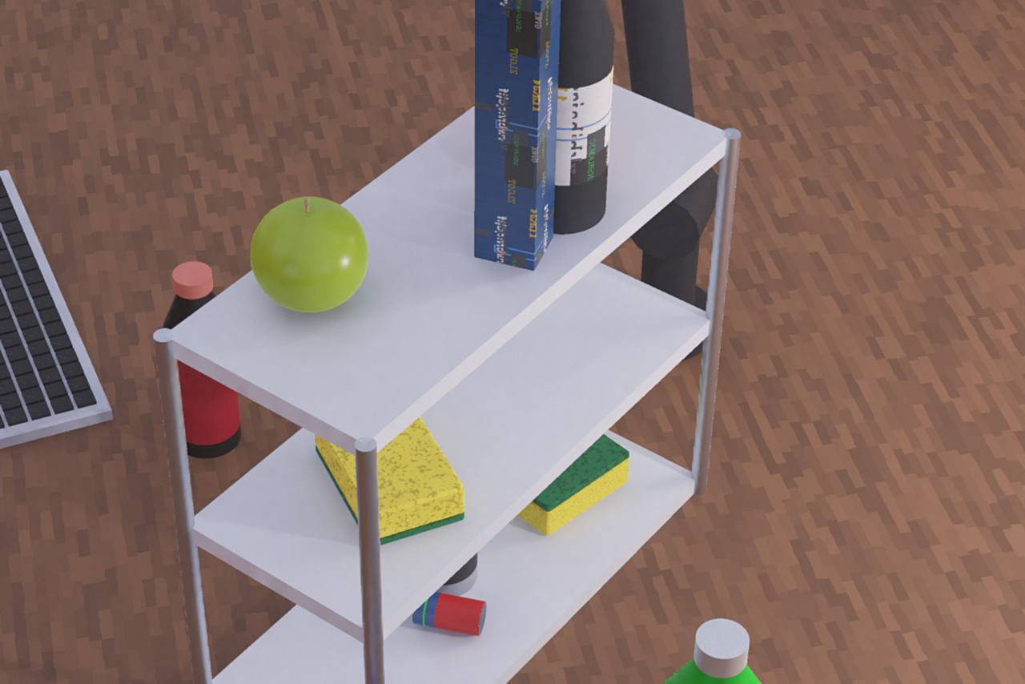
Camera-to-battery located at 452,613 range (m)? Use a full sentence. The battery located at 452,613 sits 1.64 metres from the camera.
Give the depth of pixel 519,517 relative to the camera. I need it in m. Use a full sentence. The depth at pixel 519,517 is 1.75 metres.
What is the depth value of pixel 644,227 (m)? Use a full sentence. The distance between the lens and pixel 644,227 is 1.83 metres.
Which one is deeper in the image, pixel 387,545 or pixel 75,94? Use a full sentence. In this photo, of pixel 75,94 and pixel 387,545, the more distant one is pixel 75,94.
